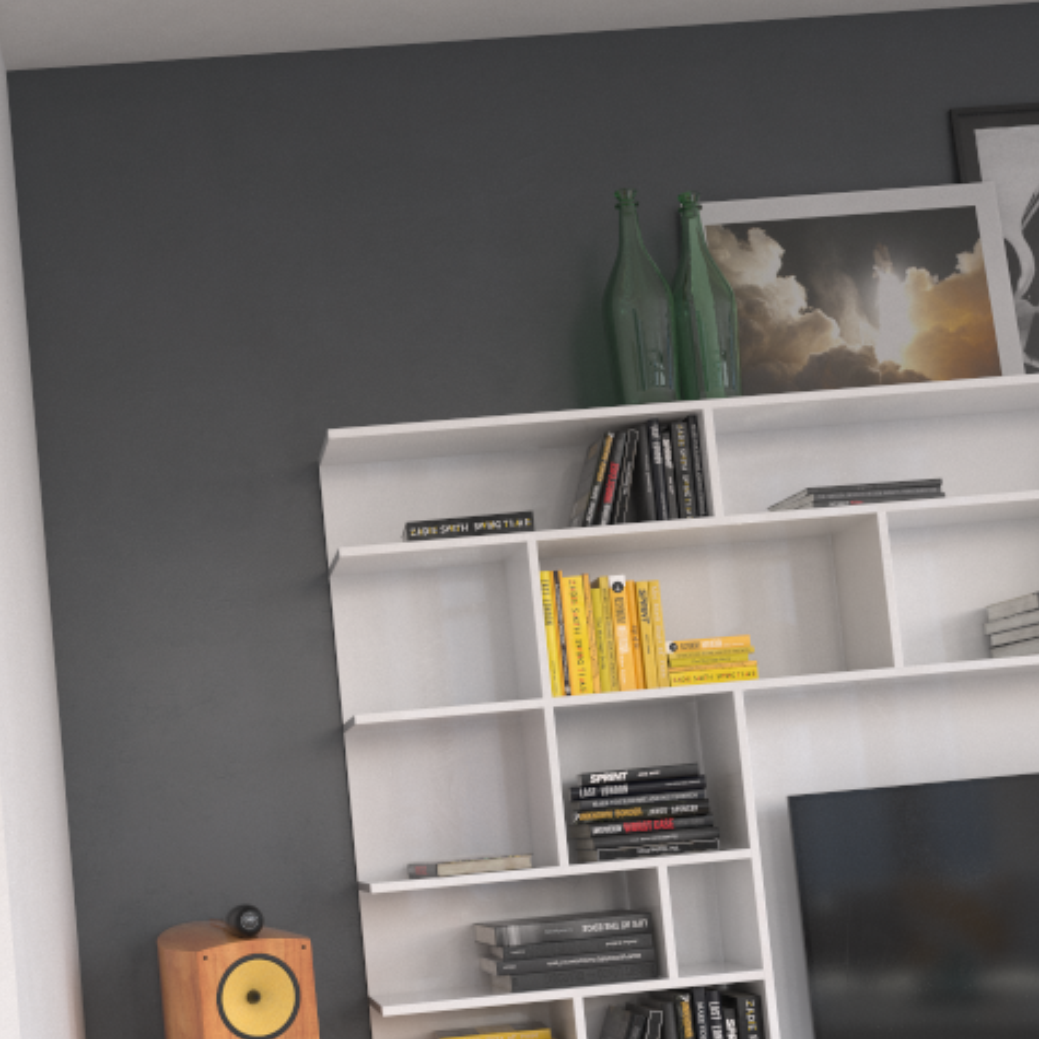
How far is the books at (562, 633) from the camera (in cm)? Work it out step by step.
Edge pixels: (556, 572), (571, 693)
True size ≈ 26.4 cm
Size in the image = sqrt((571 - 556)^2 + (693 - 572)^2) = 122 px
Focal length ≈ 1940 px
Depth = focal length * true size / size in the image = 1940 * 26.4 / 122 = 419.8 cm
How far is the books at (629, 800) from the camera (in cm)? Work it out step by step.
Edge pixels: (567, 806), (707, 797)
True size ≈ 30.2 cm
Size in the image = sqrt((707 - 567)^2 + (806 - 797)^2) = 140 px
Depth = focal length * true size / size in the image = 1940 * 30.2 / 140 = 418.5 cm
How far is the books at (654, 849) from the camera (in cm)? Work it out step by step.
Edge pixels: (571, 856), (719, 840)
True size ≈ 31.9 cm
Size in the image = sqrt((719 - 571)^2 + (856 - 840)^2) = 149 px
Depth = focal length * true size / size in the image = 1940 * 31.9 / 149 = 415.3 cm
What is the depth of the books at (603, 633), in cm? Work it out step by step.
Edge pixels: (600, 575), (608, 691)
True size ≈ 25.2 cm
Size in the image = sqrt((608 - 600)^2 + (691 - 575)^2) = 116 px
Depth = focal length * true size / size in the image = 1940 * 25.2 / 116 = 421.4 cm
